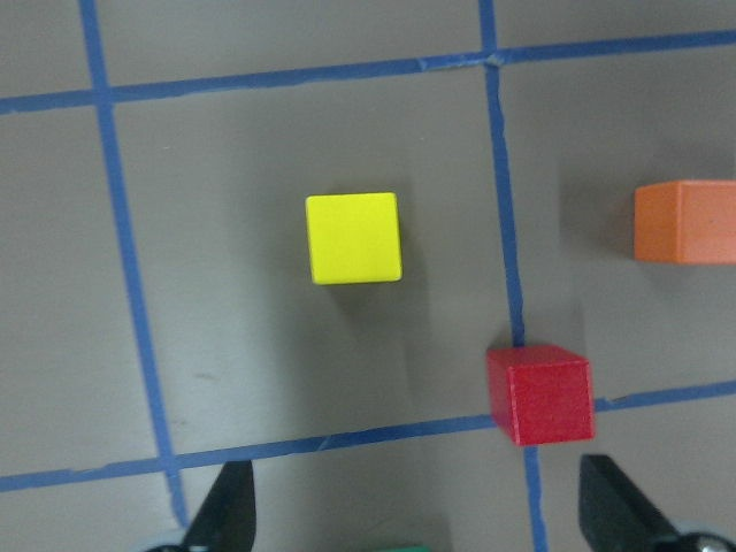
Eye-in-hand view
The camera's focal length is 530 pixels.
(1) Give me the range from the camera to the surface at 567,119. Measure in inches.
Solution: About 13.7 in.
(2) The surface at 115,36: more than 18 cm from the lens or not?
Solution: Yes.
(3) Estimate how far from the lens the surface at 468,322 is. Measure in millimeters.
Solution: About 354 mm.
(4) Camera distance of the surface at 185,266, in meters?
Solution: About 0.342 m.
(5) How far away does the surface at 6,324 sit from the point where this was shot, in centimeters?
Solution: About 33.9 cm.
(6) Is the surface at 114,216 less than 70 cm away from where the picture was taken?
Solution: Yes.
